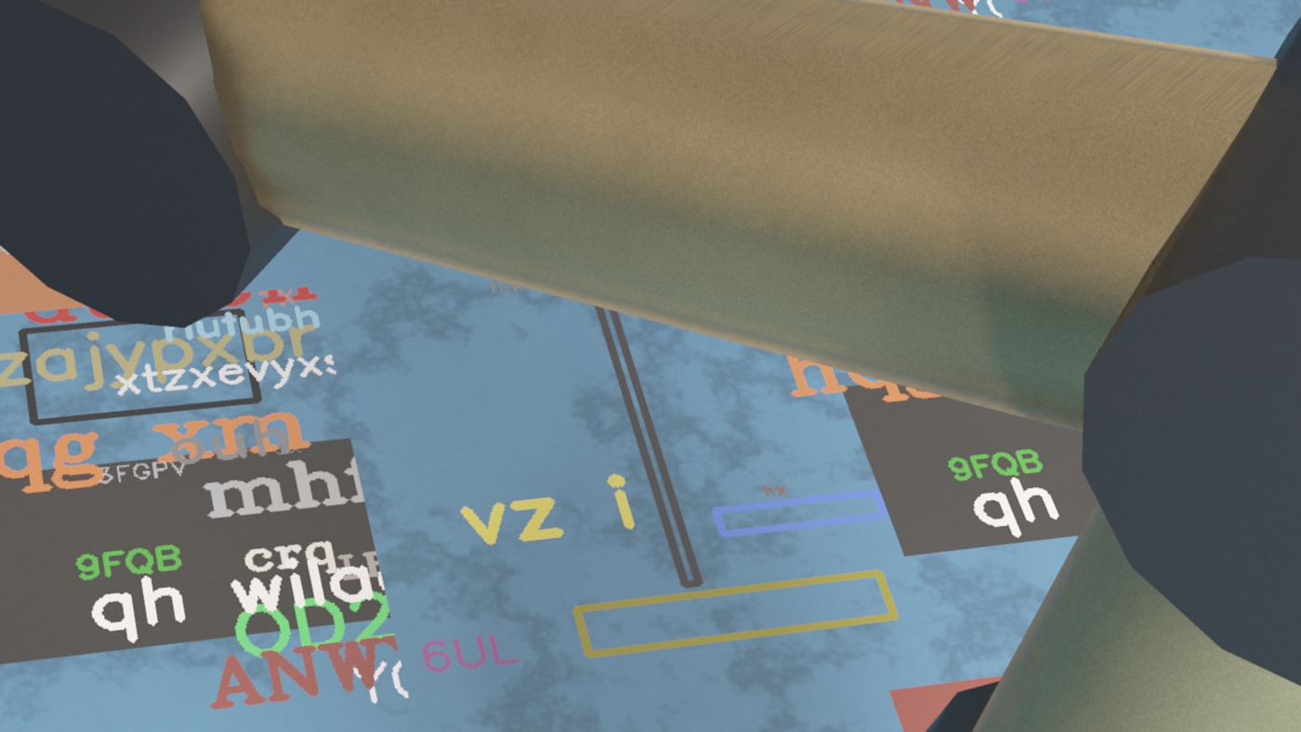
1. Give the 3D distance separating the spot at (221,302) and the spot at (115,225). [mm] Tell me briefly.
~33 mm
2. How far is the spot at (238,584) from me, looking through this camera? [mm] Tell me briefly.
Maybe 939 mm.
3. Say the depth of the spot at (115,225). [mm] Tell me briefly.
Close to 724 mm.
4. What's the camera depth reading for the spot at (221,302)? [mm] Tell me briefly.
It's about 723 mm away.
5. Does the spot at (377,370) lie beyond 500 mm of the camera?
Yep
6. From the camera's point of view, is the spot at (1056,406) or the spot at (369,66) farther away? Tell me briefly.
I think the spot at (369,66).
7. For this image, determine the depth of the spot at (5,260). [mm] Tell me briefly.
Looks like 1026 mm.
